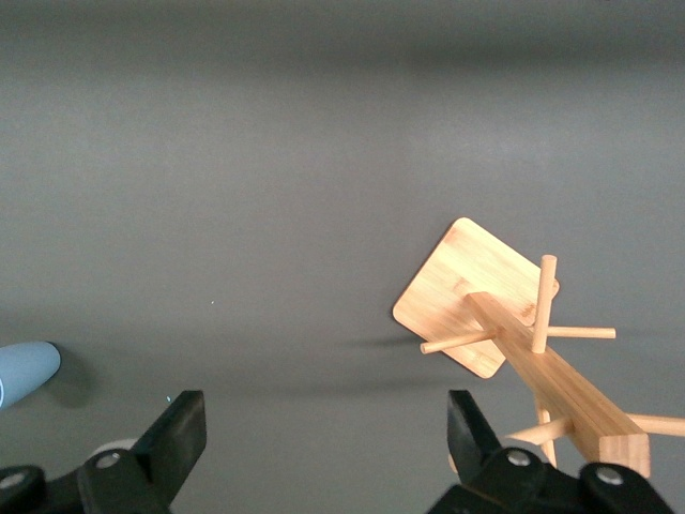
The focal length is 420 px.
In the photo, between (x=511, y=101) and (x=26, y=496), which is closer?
(x=26, y=496)

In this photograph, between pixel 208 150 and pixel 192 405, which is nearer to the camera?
pixel 192 405

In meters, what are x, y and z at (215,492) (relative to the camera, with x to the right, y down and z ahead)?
(-0.192, 0.345, 0.606)

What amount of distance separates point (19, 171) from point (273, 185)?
0.356 metres

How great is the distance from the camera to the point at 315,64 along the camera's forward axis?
0.522 m

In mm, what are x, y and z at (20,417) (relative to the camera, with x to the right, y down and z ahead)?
(-485, 237, 613)

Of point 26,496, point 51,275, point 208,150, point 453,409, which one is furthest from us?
point 51,275

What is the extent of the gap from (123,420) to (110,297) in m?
0.184

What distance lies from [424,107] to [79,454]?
700 mm

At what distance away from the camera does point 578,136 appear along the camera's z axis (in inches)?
20.14

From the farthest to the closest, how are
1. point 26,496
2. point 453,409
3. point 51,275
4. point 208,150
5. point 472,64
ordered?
1. point 51,275
2. point 208,150
3. point 472,64
4. point 453,409
5. point 26,496

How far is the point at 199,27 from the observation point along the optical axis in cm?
52.6

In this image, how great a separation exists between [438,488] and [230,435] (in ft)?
1.002

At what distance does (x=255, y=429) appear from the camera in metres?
0.590

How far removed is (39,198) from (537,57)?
2.244ft

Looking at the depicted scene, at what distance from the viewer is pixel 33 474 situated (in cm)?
9.9

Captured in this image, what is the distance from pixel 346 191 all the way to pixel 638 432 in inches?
15.75

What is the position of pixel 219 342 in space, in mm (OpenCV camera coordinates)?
(-175, 117, 577)

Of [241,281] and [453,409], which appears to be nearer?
[453,409]

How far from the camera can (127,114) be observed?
54.6cm

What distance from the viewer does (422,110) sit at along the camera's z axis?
520 mm

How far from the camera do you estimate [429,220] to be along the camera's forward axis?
1.760 ft

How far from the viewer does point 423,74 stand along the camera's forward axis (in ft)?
1.690
